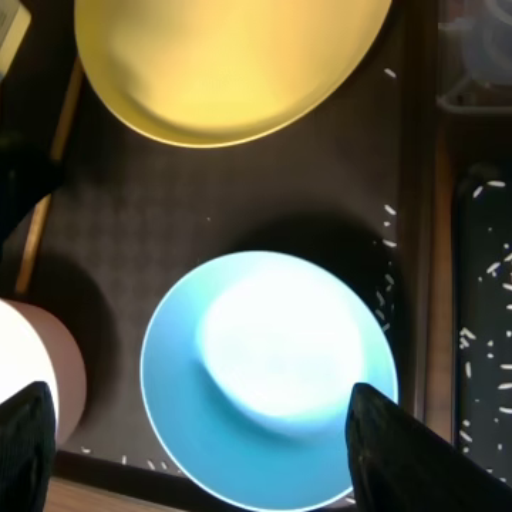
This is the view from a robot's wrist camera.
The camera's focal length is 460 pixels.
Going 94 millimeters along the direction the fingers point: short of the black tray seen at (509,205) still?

Yes.

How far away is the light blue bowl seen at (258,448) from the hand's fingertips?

169 millimeters.

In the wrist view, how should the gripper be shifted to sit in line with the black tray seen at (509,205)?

148 millimeters to the right, then 2 millimeters up.

